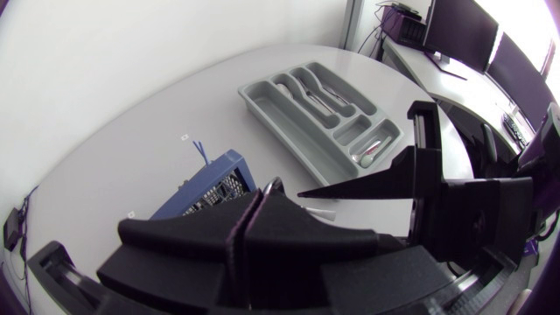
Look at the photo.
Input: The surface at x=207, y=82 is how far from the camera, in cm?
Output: 61.3 centimetres
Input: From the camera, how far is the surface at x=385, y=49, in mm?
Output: 1031 millimetres
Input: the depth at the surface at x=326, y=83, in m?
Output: 0.586 metres
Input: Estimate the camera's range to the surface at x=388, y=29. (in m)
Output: 0.954 metres
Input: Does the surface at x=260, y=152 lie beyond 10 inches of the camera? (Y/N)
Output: Y
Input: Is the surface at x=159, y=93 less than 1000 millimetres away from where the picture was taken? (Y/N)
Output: Y
